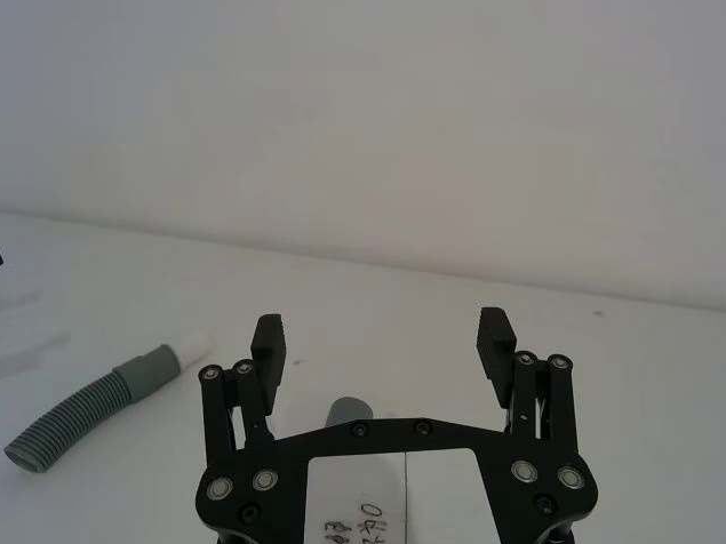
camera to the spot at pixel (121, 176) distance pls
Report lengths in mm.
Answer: 491 millimeters
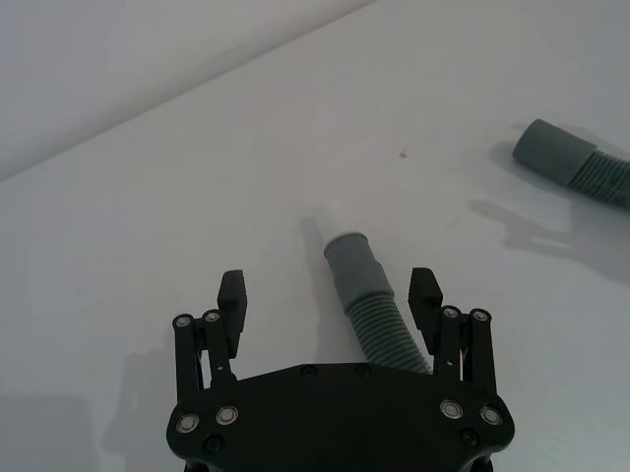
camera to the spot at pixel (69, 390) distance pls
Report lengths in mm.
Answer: 215 millimeters
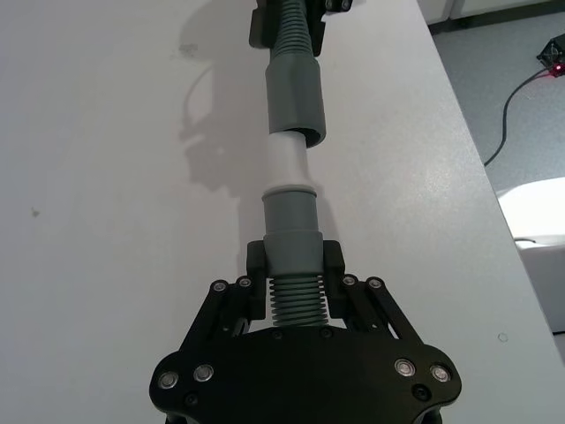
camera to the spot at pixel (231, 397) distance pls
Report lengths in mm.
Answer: 94 millimeters
